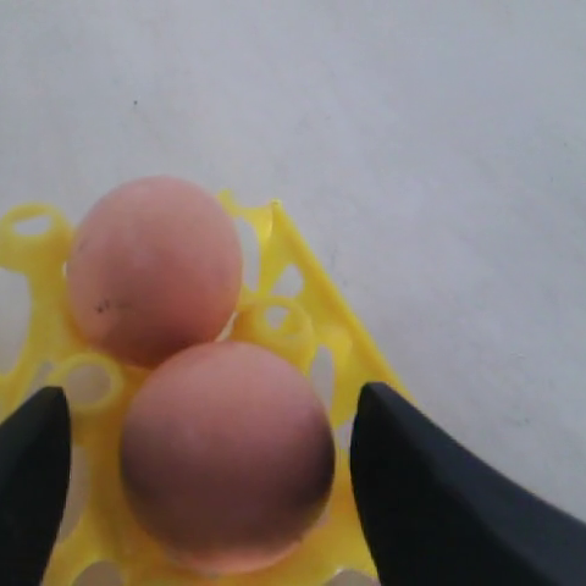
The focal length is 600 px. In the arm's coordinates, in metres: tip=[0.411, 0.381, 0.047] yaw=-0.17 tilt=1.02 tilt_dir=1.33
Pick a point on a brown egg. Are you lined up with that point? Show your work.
Brown egg: pixel (226, 446)
Spot straight below the gripper: (217, 427)
Gap right in the image ≈ 0.000 m
Gap up in the image ≈ -0.009 m
Image right, in the arm's axes = (cos(yaw), sin(yaw)) = (cos(-0.17), sin(-0.17)) = (0.986, -0.169)
Image up, in the arm's axes = (-sin(yaw), cos(yaw)) = (0.169, 0.986)
Move = gap right * image right + gap up * image up = 0.000 * (0.986, -0.169) + (-0.009) * (0.169, 0.986) = (-0.002, -0.009) m
Target = tip + move = (0.411, 0.381) + (-0.002, -0.009) = (0.409, 0.372) m
Distance to move = sqrt((-0.002)^2 + (-0.009)^2) = 0.009 m
Lined up (within 0.02 m)? 0.009 < 0.02, so yes
